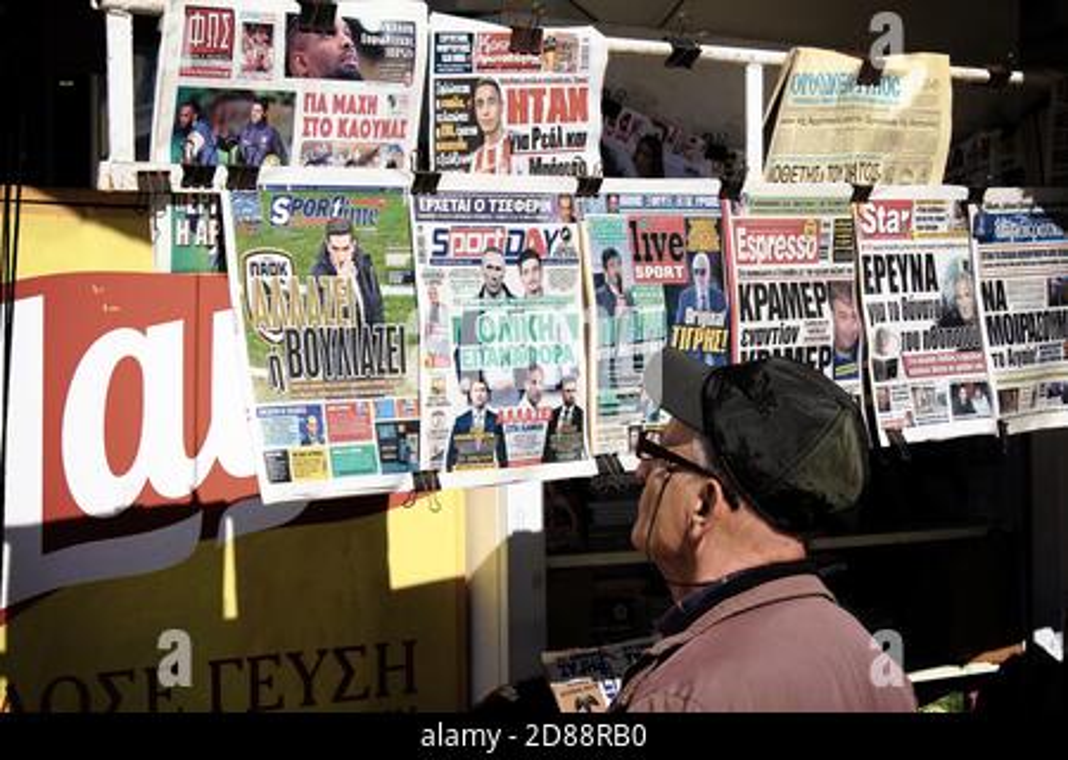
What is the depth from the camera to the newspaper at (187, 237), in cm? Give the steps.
Edges: (187, 193), (187, 273)
Actual size across the line of sight ≈ 16.2 cm
Size in the image = 273 - 193 = 80 px
Focal length ≈ 1330 px
Distance from the camera = focal length · actual size / size in the image = 1330 · 16.2 / 80 = 269.3 cm
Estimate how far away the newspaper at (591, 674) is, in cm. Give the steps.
Edges: (542, 659), (652, 642)
Actual size across the line of sight ≈ 29.5 cm
Size in the image = √((652 - 542)² + (659 - 642)²) = 111 px
Distance from the camera = focal length · actual size / size in the image = 1330 · 29.5 / 111 = 353.5 cm
